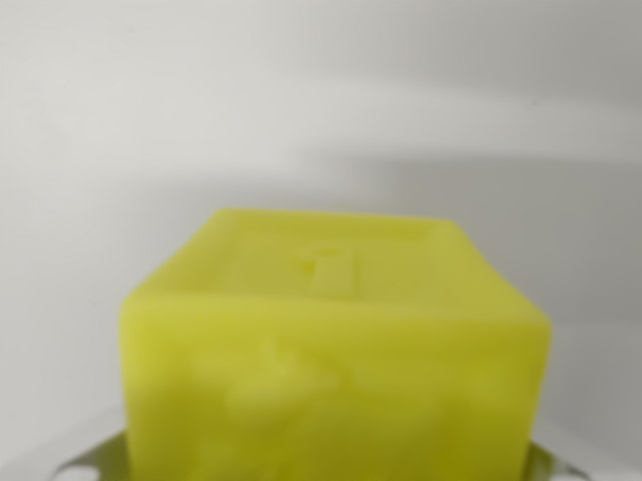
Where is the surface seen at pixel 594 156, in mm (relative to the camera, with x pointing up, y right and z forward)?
(29, 89, 171)

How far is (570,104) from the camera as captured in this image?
0.166m

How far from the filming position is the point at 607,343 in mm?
190

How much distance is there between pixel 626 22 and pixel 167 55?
145 millimetres

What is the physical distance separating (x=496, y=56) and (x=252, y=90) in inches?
3.10

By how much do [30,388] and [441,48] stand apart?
0.639 feet

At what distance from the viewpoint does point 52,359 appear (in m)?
0.194

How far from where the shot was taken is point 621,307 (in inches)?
7.31

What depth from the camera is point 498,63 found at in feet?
0.535

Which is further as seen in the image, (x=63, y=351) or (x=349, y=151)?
(x=63, y=351)

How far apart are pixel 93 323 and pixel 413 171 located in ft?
0.424

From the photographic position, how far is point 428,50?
16.2 centimetres

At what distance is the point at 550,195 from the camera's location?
0.175 m

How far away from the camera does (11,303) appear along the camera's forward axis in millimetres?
188

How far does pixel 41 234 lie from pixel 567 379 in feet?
0.656

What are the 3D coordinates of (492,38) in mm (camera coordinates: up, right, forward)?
(64, 51, 161)

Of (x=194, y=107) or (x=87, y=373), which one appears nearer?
(x=194, y=107)

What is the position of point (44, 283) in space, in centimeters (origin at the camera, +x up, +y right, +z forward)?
(-1.5, -10.3, 18.6)

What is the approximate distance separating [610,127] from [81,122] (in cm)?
17.4

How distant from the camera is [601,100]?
16.6cm

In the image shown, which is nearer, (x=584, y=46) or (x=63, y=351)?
(x=584, y=46)
